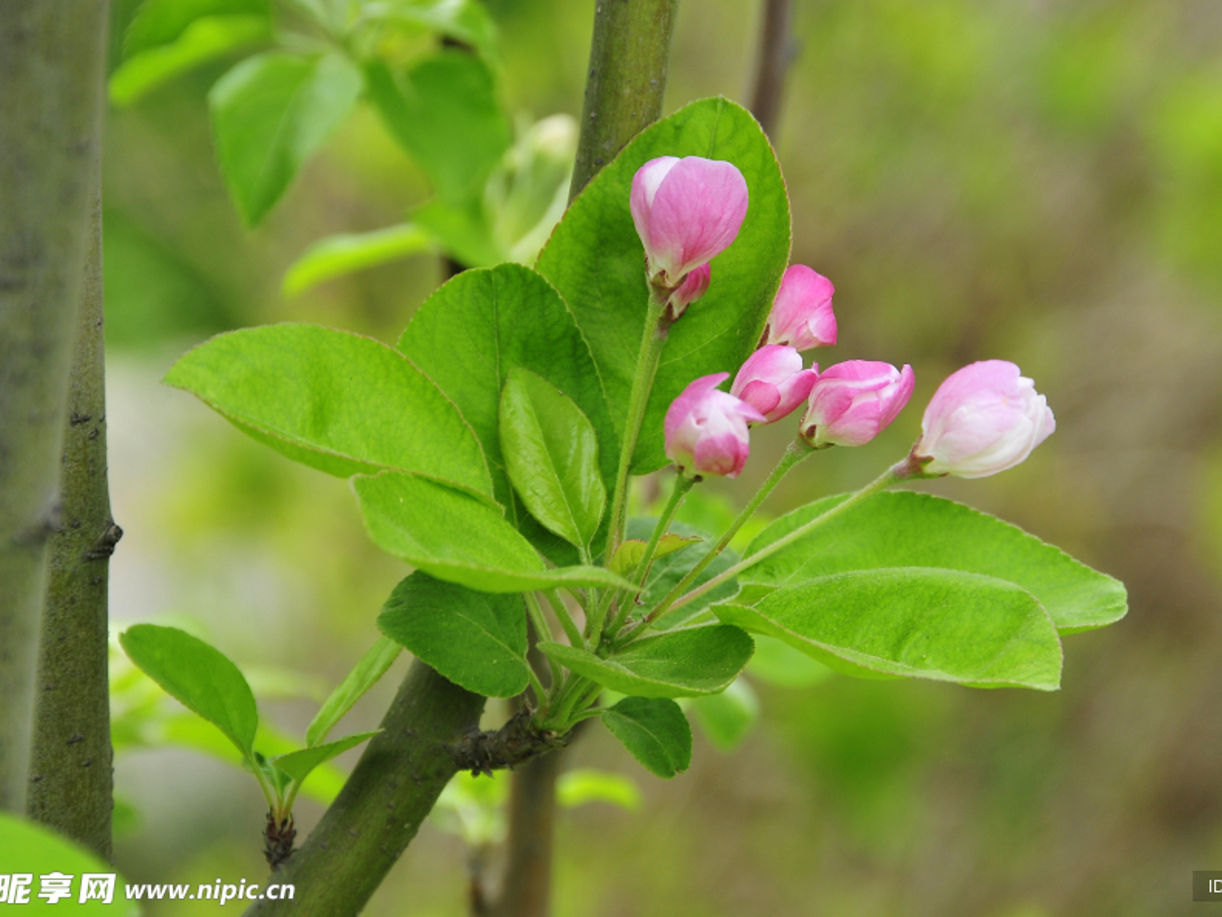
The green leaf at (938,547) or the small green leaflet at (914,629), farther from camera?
the green leaf
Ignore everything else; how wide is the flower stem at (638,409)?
0.2 centimetres
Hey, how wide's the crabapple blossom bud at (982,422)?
1.3 centimetres
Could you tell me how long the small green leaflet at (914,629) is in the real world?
3.9 centimetres
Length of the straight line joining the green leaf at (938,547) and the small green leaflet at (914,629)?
2.9 centimetres
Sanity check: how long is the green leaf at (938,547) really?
4.9 centimetres
